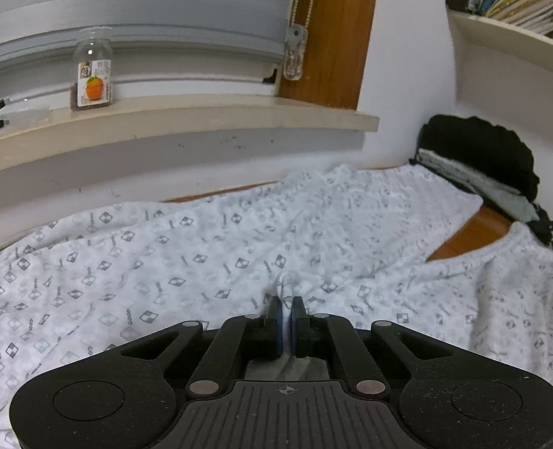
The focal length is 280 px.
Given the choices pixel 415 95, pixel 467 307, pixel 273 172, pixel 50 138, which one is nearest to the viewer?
pixel 50 138

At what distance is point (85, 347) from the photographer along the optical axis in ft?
0.399

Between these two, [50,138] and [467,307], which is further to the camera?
[467,307]

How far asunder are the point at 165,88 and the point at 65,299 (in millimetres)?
289

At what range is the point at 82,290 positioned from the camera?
16.4 cm

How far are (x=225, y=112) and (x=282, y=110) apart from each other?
76 millimetres

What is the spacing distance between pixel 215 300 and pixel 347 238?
0.475 feet

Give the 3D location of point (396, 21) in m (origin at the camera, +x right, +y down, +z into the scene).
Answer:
(0.218, -0.384, 0.403)

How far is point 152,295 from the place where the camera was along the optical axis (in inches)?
6.73

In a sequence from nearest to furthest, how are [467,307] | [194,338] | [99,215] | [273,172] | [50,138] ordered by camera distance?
[194,338] < [50,138] < [467,307] < [99,215] < [273,172]

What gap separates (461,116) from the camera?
0.758 meters

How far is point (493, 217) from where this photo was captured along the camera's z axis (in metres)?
0.447

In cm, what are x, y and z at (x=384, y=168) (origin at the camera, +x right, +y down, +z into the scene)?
(23.4, -12.3, 58.9)

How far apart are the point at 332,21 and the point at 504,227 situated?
46.3cm

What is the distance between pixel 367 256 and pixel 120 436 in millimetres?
235

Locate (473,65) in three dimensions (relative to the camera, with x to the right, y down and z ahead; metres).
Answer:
(0.633, -0.528, 0.660)

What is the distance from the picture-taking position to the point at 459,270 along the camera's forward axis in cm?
23.8

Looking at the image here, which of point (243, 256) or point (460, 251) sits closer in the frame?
point (243, 256)

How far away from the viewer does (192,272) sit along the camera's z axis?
199 millimetres

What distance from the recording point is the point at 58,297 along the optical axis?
152 mm

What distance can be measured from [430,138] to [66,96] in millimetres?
727

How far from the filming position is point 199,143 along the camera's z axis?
308 millimetres

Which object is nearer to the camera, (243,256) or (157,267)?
(157,267)
